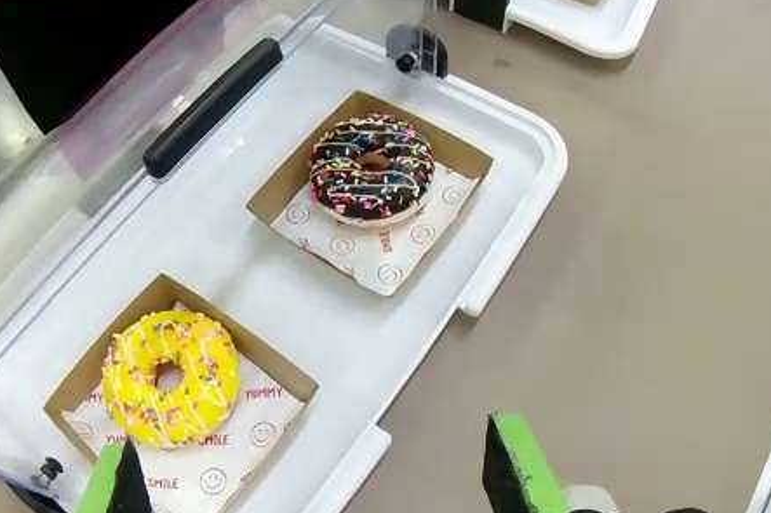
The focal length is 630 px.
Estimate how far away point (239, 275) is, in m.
0.460
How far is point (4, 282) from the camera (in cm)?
27.2
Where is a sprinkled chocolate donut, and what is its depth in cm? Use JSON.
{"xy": [371, 166], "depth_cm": 45.8}
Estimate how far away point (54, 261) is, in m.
0.270
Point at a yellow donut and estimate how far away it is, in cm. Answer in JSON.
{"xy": [174, 418], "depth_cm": 38.5}
